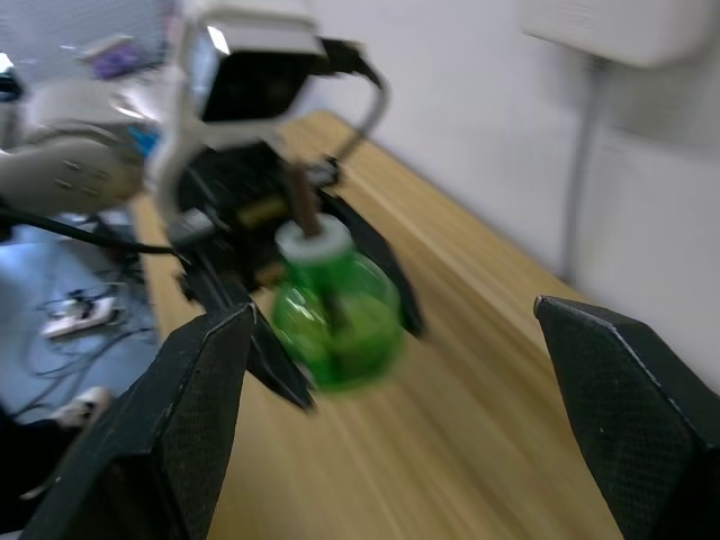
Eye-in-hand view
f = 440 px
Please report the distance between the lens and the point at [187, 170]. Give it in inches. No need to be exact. 8 in
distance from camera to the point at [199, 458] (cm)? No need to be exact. 7 cm
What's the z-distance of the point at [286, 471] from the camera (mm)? 299 mm
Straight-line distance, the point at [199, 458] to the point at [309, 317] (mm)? 77 mm
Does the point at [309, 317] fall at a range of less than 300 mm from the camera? Yes
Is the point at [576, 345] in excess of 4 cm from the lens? Yes
